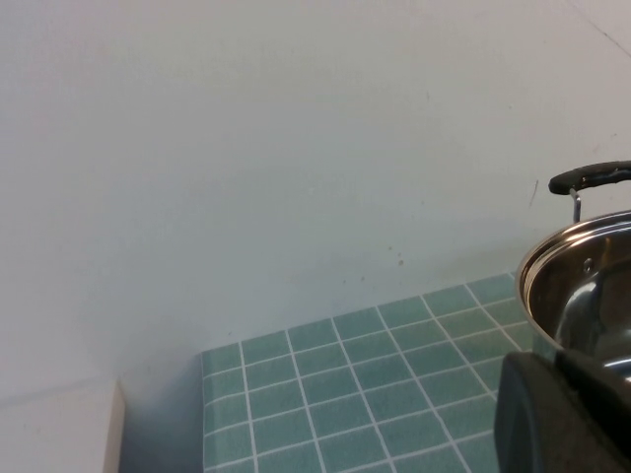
How far into the scene is the spot at pixel 173,54, counting from the camera in millimetres?
Answer: roughly 500 millimetres
Quick one: depth of the spot at pixel 542,322 in millimetres?
Answer: roughly 420 millimetres
Range to the spot at pixel 459,282 in millimetres?
Answer: roughly 653 millimetres
